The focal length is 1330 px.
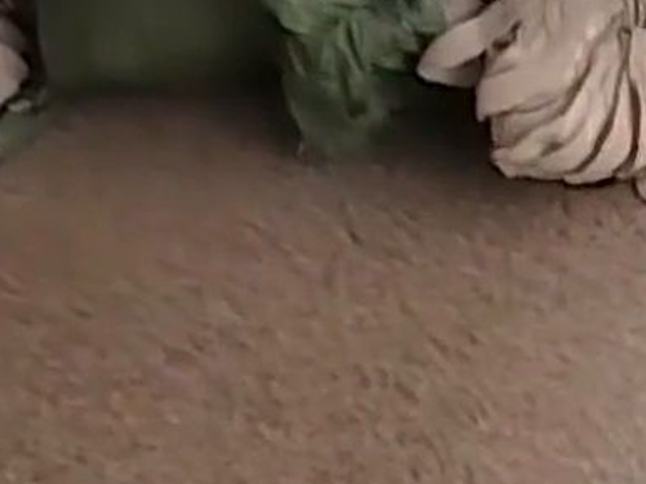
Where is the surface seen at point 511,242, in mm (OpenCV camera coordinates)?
(184, 0, 1310)

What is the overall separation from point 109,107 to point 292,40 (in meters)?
0.286

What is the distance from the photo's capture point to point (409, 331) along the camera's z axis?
1.235 meters

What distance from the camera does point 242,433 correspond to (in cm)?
117.1

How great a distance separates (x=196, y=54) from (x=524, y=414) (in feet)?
1.819

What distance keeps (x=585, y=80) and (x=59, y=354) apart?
54.3cm

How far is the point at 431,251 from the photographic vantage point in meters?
1.318

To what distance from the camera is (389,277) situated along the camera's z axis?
1295 millimetres

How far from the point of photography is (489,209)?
4.419 feet

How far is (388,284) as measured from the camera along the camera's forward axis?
128.8cm

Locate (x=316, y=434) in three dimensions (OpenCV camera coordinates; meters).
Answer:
(-0.005, 0.164, 1.155)

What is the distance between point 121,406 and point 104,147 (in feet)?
1.216

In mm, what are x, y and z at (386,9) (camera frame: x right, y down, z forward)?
(64, -223, 1321)

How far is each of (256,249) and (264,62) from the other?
0.214 metres

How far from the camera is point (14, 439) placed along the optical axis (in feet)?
3.964

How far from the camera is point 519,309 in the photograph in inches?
48.74

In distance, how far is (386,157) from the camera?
141.3 cm

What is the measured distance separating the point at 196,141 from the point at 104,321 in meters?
0.256
